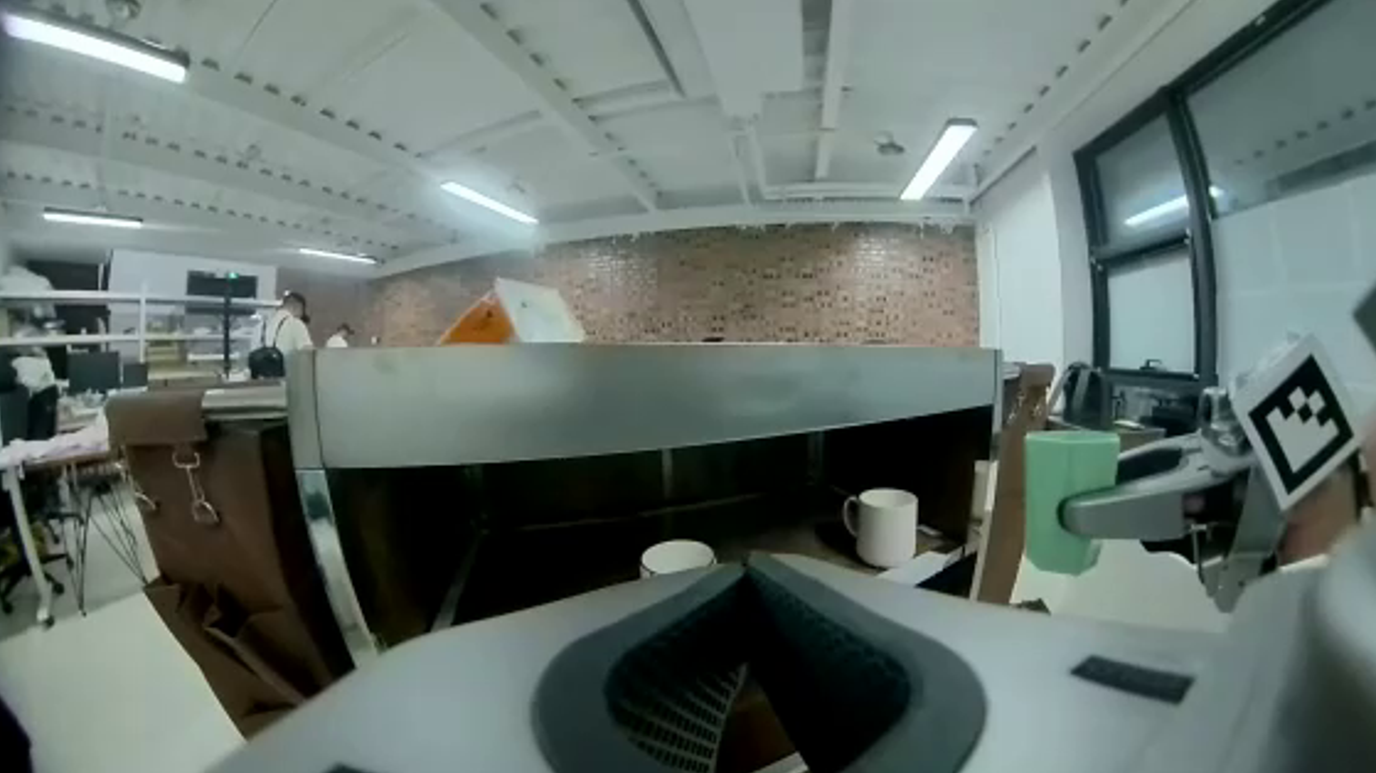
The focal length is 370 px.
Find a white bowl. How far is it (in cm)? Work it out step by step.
Pixel: (675, 557)
Endpoints: (641, 562), (712, 550)
Apparent span = sqrt((712 - 641)^2 + (562 - 550)^2) = 72 px
Physical span: about 7.4 cm
Distance from the camera = focal length * physical span / apparent span = 370 * 7.4 / 72 = 38.0 cm
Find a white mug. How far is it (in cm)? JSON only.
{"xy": [884, 525], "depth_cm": 46.6}
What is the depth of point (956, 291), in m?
3.567
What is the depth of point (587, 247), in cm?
393.6
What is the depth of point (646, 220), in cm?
377.2
